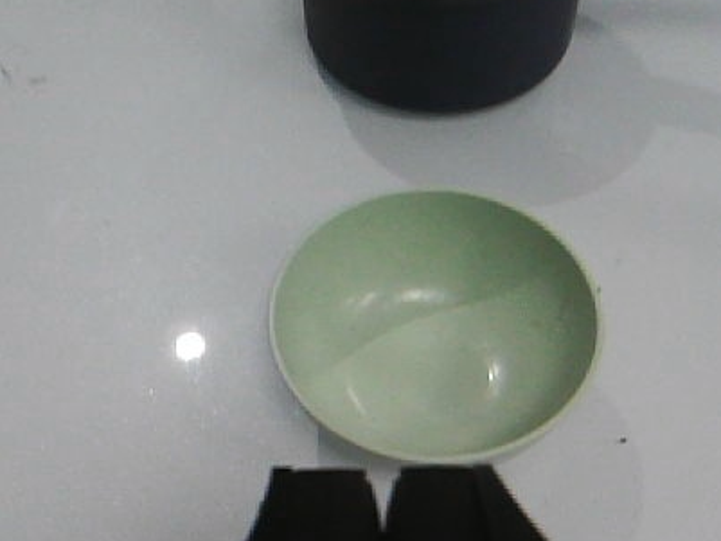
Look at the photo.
The surface at (202, 35) lies at a distance from the surface at (193, 428) of about 26.7 cm.
The surface at (437, 293) lies at a distance from the surface at (209, 477) of about 13.7 cm.
The surface at (432, 513) lies at a distance from the surface at (480, 407) of about 29.7 cm.
Looking through the camera, the surface at (202, 35) is about 55.0 cm away.
In this image, the depth of the surface at (110, 358) is roughly 41.3 cm.
Comparing how far the surface at (432, 513) and the surface at (437, 293) are from the camera, the nearer is the surface at (432, 513).
The camera is separated from the surface at (480, 407) by 39.5 cm.
The camera is separated from the surface at (193, 428) by 39.2 cm.
